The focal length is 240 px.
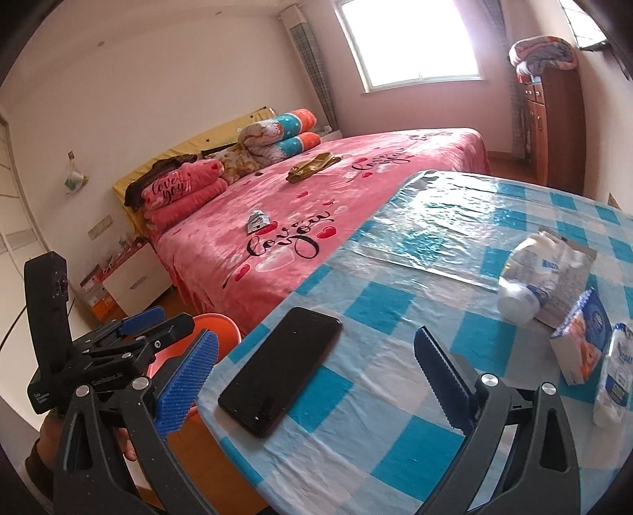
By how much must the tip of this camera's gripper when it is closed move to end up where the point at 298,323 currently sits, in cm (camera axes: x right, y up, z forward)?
(-2.2, -2.7, 11.7)

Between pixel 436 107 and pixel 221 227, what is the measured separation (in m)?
2.453

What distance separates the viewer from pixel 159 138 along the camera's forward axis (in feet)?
5.465

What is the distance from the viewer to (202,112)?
1.902 m

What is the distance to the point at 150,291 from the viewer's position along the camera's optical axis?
1552mm

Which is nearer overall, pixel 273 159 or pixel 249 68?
pixel 273 159

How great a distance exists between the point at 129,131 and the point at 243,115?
124.3cm

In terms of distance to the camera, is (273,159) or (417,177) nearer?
(417,177)

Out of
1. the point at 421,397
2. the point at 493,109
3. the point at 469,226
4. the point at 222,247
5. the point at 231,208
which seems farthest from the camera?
the point at 493,109

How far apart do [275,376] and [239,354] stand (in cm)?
6.0

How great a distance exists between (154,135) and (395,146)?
6.667 ft

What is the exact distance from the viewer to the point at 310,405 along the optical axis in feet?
0.583

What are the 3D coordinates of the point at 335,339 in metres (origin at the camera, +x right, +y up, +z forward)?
(0.016, -0.072, 0.222)

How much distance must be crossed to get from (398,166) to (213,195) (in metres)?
1.348

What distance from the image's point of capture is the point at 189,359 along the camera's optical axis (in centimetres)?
8.3

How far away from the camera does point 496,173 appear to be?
1603mm

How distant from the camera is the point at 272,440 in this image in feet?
0.515

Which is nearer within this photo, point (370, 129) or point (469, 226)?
point (469, 226)

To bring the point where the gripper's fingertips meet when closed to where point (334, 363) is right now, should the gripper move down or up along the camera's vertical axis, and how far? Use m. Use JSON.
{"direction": "down", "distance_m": 0.054}

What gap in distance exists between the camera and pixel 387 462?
0.401 ft

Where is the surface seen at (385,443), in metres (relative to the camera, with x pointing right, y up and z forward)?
(0.048, -0.130, 0.134)

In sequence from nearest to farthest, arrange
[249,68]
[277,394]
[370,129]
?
[277,394], [249,68], [370,129]

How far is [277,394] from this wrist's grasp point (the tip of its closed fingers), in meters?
0.102

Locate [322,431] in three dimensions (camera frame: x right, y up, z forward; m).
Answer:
(0.003, -0.130, 0.156)

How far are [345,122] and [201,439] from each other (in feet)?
11.099

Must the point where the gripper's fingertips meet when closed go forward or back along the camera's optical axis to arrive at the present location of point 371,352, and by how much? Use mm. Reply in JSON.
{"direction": "forward", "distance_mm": 73}

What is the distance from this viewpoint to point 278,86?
2.415 m
